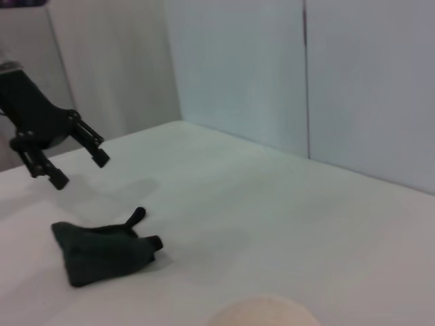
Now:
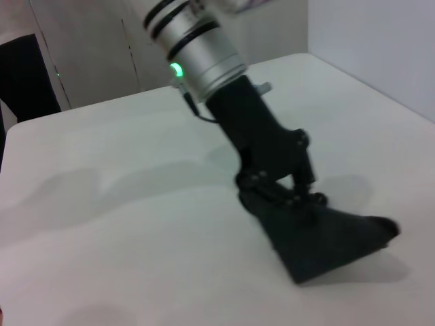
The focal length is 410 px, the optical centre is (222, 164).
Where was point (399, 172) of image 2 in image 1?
[270, 187]
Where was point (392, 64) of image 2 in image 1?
[251, 112]
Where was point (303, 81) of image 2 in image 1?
[182, 139]
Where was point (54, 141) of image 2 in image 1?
out of view
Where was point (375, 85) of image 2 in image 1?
[242, 134]
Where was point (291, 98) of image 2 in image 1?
[174, 151]
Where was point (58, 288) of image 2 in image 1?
out of view
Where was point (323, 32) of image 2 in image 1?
[193, 100]
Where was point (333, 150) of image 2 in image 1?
[214, 181]
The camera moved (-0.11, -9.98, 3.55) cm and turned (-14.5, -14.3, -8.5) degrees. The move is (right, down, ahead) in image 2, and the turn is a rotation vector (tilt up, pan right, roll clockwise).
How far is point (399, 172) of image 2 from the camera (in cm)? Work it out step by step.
Same point in image 1: (270, 187)
Lens distortion: small
Without the rotation = (270, 187) rotated by (14.5, 14.3, 8.5) degrees = (385, 96)
Shift in y = 96 - 172 = -76 px
Pixels from centre = 96 - 164 = -68 px
Depth = (focal length · move down - pixels from centre · move ahead) / shift = (410 · (-9.98) - (-68) · 3.55) / (-76) = (-4091.8 - (-241.4)) / (-76) = -3850.4 / (-76) = 50.7 cm
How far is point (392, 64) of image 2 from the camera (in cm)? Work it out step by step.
Same point in image 1: (251, 112)
Lens distortion: small
Without the rotation = (251, 112) rotated by (14.5, 14.3, 8.5) degrees = (381, 8)
Shift in y = 8 - 64 = -56 px
Pixels from centre = 8 - 164 = -156 px
Depth = (focal length · move down - pixels from centre · move ahead) / shift = (410 · (-9.98) - (-156) · 3.55) / (-56) = (-4091.8 - (-553.8)) / (-56) = -3538 / (-56) = 63.2 cm
